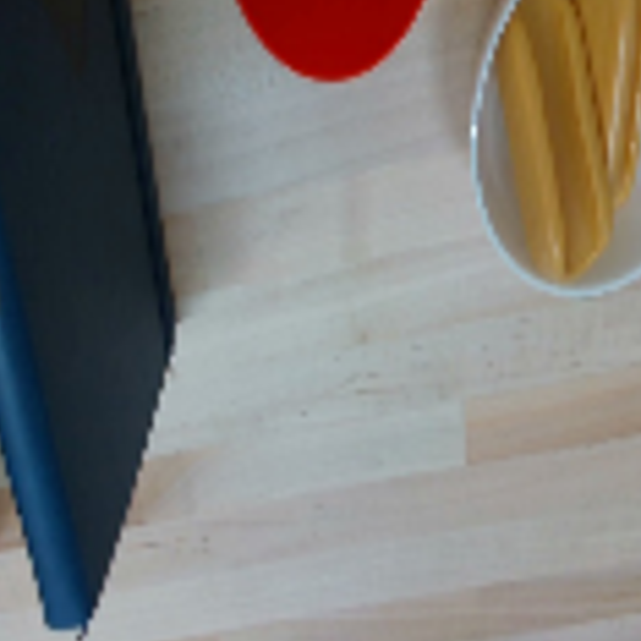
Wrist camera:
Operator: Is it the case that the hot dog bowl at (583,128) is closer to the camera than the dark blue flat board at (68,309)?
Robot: No
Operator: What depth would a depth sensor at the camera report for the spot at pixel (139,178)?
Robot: 313 mm
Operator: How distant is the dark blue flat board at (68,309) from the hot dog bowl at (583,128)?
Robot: 225 mm
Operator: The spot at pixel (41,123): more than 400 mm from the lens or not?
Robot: No
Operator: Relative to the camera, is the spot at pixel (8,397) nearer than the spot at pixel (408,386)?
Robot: Yes
